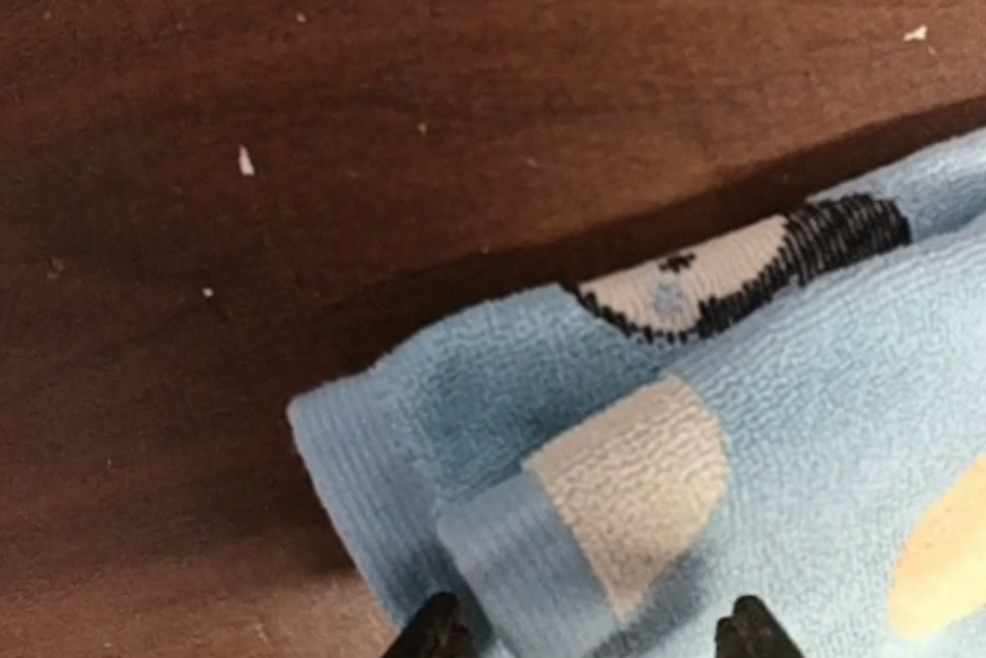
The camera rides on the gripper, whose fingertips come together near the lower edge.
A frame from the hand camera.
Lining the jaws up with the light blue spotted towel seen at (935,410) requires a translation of 6 cm to the right and 2 cm up.
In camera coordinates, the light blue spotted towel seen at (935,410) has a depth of 11 cm.
